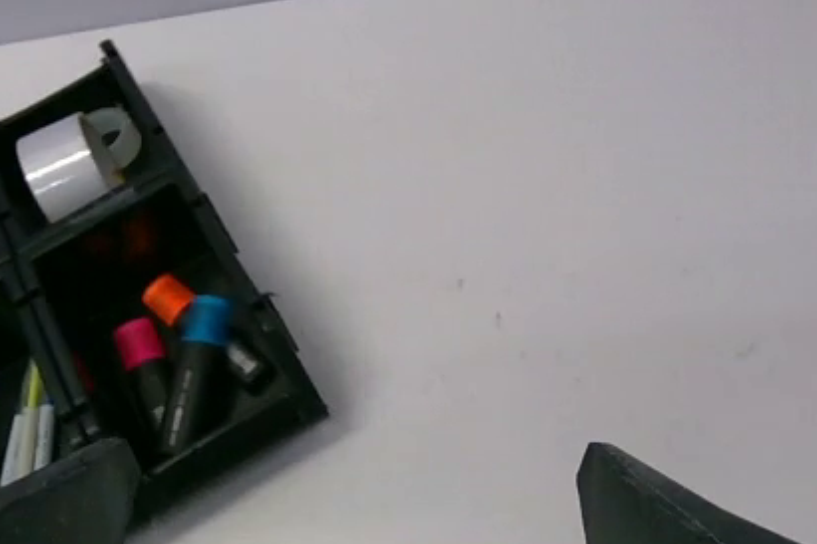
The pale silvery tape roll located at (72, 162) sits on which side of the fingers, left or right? Left!
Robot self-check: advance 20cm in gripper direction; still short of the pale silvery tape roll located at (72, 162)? yep
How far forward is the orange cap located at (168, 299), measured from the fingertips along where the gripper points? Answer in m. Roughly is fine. Something like 0.28m.
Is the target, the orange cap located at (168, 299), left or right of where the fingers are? The answer is left.
